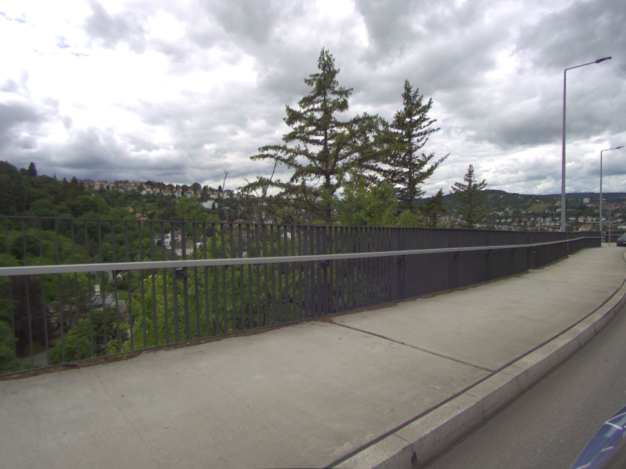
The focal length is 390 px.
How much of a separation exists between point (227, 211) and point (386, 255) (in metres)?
7.57

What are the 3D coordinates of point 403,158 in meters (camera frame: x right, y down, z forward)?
(5.41, -4.34, 23.13)

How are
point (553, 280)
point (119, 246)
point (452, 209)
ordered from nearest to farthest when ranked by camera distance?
1. point (119, 246)
2. point (553, 280)
3. point (452, 209)

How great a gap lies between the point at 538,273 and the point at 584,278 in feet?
3.80

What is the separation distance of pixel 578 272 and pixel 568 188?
1214 centimetres

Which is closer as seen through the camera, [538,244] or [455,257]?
[455,257]

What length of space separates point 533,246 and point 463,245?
18.9 feet

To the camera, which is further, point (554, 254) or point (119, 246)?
point (554, 254)

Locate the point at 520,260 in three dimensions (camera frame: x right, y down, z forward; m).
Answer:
(6.35, 0.77, 12.01)

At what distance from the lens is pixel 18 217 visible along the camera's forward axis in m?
3.26

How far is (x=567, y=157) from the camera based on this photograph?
870 inches

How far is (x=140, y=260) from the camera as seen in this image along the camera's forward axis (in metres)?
3.75

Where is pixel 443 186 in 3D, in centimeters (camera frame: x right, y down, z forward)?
(814, -289, 2445)

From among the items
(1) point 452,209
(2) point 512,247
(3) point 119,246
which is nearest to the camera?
(3) point 119,246

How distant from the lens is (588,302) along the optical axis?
7493mm

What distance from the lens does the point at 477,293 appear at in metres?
7.93

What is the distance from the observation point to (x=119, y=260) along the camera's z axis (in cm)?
370

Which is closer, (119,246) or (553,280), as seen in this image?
(119,246)

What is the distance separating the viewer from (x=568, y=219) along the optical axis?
2227 cm

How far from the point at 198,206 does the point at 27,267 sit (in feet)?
35.6

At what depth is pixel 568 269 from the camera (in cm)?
1323

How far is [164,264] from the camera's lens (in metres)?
3.91

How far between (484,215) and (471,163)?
3.55 metres
